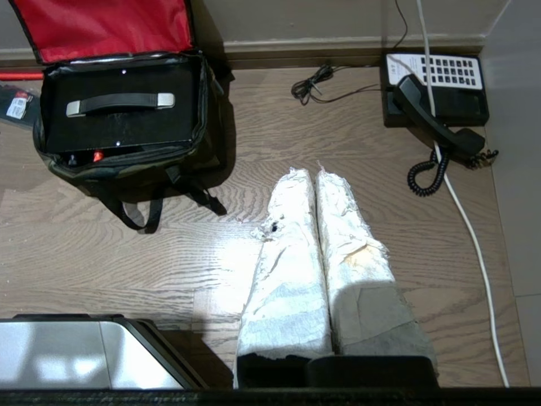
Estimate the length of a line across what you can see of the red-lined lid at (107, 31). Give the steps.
Physical size ~ 31.5 cm
Edges: (25, 31), (190, 31)
Apparent size = 190 - 25 = 165 px
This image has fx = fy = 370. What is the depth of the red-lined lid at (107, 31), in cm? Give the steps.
Depth = focal length * physical size / apparent size = 370 * 31.5 / 165 = 70.6 cm
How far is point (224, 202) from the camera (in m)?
0.761
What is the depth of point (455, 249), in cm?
71.7
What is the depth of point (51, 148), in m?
0.648
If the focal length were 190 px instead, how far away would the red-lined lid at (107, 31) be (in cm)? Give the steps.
Depth = focal length * physical size / apparent size = 190 * 31.5 / 165 = 36.3 cm
